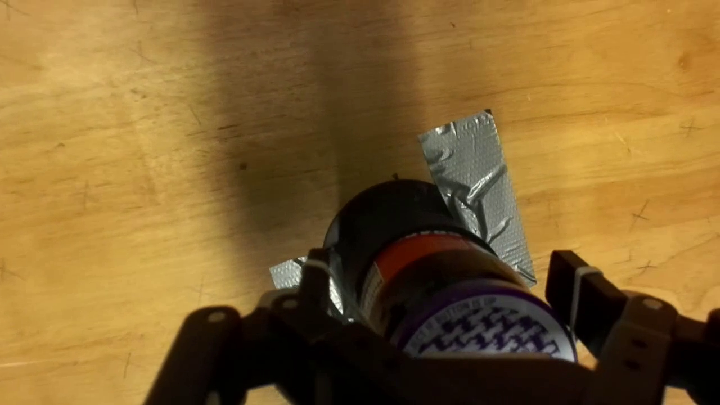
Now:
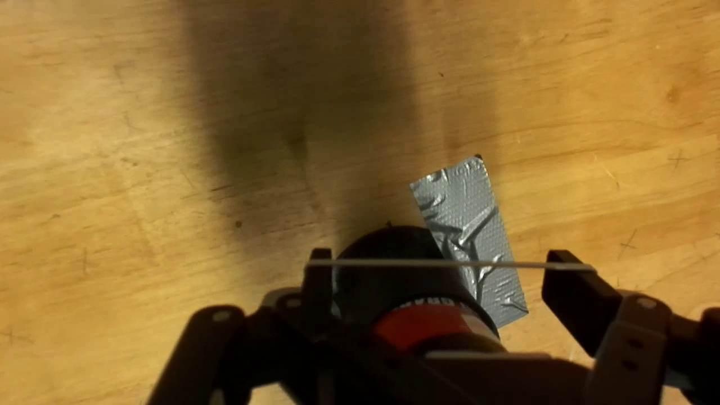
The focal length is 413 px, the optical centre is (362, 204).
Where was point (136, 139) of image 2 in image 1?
[147, 71]
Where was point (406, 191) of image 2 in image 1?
[414, 143]
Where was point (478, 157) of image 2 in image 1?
[488, 112]
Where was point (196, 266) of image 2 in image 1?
[197, 209]
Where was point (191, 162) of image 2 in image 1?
[199, 98]
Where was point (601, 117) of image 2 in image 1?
[612, 79]
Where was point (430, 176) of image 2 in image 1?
[438, 129]
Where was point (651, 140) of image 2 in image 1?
[662, 106]
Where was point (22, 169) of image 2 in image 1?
[31, 94]
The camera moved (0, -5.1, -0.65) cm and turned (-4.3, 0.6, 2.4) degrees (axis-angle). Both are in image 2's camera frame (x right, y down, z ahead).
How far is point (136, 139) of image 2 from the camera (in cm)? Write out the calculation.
Match in image 1: (147, 71)
Lens distortion: small
With the camera's turn undone = (147, 71) rotated by (4.3, -0.6, -2.4) degrees = (129, 45)
Parallax in y = 45 - 139 = -94 px
Pixels from centre = 45 - 204 = -159 px
Depth = (focal length * move down - pixels from centre * move ahead) / parallax = (413 * (-5.1) - (-159) * (-0.65)) / (-94) = (-2106.3 - 103.35) / (-94) = -2209.65 / (-94) = 23.5 cm
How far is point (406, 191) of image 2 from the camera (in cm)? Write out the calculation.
Match in image 1: (414, 143)
Lens distortion: small
With the camera's turn undone = (414, 143) rotated by (4.3, -0.6, -2.4) degrees = (407, 109)
Parallax in y = 109 - 191 = -82 px
Pixels from centre = 109 - 204 = -95 px
Depth = (focal length * move down - pixels from centre * move ahead) / parallax = (413 * (-5.1) - (-95) * (-0.65)) / (-82) = (-2106.3 - 61.75) / (-82) = -2168.05 / (-82) = 26.4 cm
